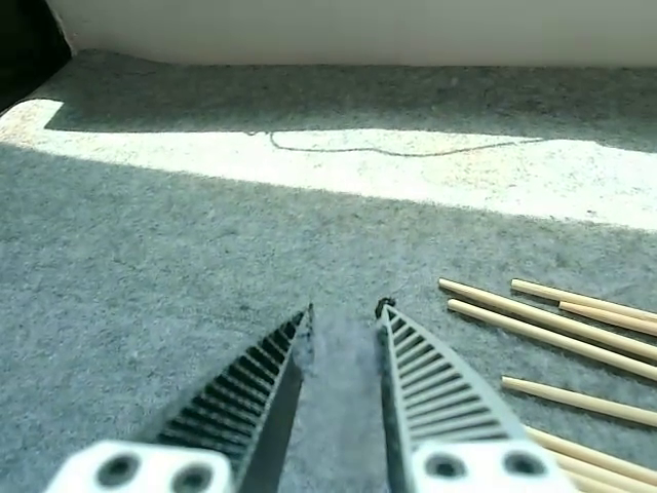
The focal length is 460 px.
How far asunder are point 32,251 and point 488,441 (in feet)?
1.09

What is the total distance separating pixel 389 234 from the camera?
286 millimetres

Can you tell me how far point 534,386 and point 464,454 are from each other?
5.84 inches

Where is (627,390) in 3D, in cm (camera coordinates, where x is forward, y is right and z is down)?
(20.2, 13.1, 6.3)

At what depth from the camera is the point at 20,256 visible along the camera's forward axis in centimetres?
31.6

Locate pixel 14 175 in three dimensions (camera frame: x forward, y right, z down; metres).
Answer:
(0.389, -0.262, -0.059)

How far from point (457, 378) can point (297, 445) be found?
0.12 metres

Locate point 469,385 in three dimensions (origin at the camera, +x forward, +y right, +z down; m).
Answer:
(0.098, 0.030, 0.030)

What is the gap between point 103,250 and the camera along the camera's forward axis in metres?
0.31

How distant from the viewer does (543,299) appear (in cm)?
23.9

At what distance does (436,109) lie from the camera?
0.38 metres

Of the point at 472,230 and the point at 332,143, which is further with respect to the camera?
the point at 332,143

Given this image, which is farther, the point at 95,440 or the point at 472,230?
the point at 472,230

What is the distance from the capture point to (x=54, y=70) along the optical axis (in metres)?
0.54

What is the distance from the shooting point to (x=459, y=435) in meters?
0.09

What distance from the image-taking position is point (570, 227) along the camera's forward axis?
0.891 feet

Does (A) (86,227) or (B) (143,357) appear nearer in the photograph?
(B) (143,357)

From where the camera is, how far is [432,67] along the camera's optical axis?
0.43m

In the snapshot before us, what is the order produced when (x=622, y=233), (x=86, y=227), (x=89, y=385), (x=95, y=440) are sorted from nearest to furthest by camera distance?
(x=95, y=440)
(x=89, y=385)
(x=622, y=233)
(x=86, y=227)

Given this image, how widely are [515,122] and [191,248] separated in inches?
10.00

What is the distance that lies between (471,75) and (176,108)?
27.1cm

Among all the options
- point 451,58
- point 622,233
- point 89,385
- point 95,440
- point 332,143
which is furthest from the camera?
point 451,58

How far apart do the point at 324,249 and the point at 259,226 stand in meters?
0.05
